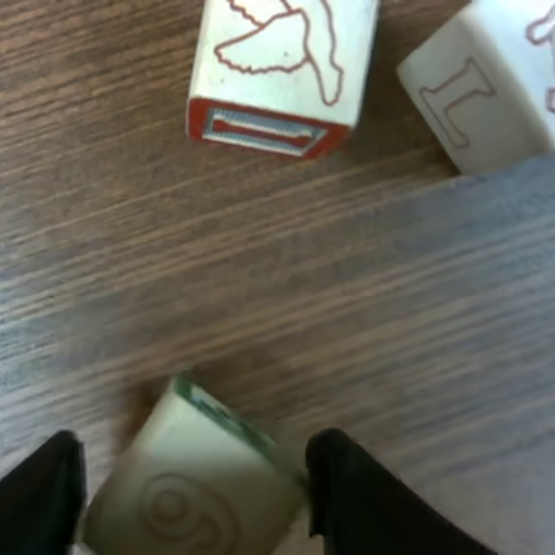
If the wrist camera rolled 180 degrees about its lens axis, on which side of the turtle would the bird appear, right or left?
Right
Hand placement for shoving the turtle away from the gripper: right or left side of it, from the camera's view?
Left
